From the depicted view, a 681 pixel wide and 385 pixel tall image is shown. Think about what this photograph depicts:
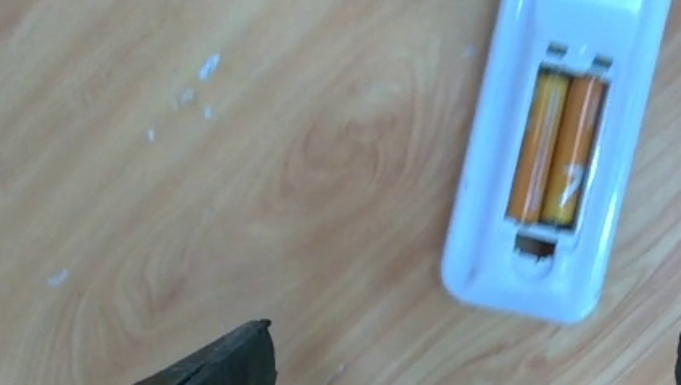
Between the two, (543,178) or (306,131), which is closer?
(543,178)

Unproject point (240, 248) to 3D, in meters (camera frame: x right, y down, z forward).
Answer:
(-0.029, 0.018, 0.224)

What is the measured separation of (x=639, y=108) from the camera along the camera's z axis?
195 mm

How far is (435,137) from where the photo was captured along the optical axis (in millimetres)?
218

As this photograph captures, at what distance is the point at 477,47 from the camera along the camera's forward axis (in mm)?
216

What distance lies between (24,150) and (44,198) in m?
0.015

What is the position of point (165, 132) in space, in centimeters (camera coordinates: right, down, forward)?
(-5.1, -1.7, 22.7)

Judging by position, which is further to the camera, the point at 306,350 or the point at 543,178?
the point at 306,350

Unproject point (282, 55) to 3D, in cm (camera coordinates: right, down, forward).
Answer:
(-1.6, -4.1, 22.3)

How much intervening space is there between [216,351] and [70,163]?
124mm

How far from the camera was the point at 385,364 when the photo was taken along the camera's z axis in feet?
0.721

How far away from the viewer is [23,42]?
0.231 meters

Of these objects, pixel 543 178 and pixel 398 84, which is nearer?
pixel 543 178

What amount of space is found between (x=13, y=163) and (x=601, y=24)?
0.584 feet

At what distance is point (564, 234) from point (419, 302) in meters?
0.052

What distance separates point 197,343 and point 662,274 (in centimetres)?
15.0

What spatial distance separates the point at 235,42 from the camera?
0.224 metres

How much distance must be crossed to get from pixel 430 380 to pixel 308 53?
0.108 metres

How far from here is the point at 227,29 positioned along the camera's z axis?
224 mm

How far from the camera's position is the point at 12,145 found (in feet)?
0.760

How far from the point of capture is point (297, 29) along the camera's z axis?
0.222 m
